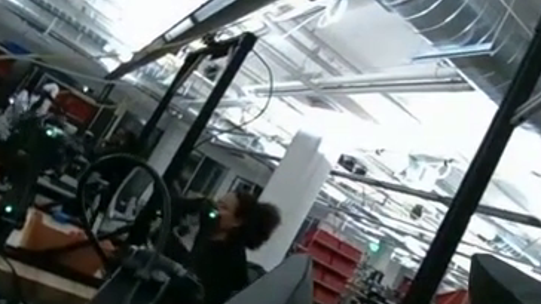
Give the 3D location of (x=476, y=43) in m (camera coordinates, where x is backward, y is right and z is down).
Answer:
(-2.626, 1.162, -0.619)

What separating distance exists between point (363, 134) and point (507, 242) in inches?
78.04

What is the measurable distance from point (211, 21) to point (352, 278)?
3.328 metres

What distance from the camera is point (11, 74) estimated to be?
296.1 centimetres

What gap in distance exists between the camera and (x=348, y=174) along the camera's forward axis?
225.04 inches

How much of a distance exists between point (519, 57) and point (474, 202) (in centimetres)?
229.7

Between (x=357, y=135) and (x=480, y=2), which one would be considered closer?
(x=480, y=2)

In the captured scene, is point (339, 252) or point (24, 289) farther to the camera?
point (339, 252)

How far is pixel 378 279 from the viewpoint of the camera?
5.368 meters

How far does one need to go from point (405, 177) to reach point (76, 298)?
4.427 metres

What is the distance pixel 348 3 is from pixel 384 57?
0.637 metres

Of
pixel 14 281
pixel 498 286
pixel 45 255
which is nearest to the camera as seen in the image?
pixel 498 286

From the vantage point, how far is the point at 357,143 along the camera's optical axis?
18.056ft

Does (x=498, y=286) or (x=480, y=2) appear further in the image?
(x=480, y=2)

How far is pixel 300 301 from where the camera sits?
0.279ft

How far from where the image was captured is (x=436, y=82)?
3.718 m

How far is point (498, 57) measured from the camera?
8.675ft

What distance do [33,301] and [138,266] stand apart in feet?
4.137

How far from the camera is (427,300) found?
2.403 ft

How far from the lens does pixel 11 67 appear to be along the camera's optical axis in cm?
297.0

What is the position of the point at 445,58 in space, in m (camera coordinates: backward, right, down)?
(-2.886, 1.074, -0.580)

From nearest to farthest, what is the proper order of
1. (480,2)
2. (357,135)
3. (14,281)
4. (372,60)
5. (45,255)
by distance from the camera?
(14,281) → (45,255) → (480,2) → (372,60) → (357,135)

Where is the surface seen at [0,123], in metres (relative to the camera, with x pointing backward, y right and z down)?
(-2.779, -1.379, -0.136)
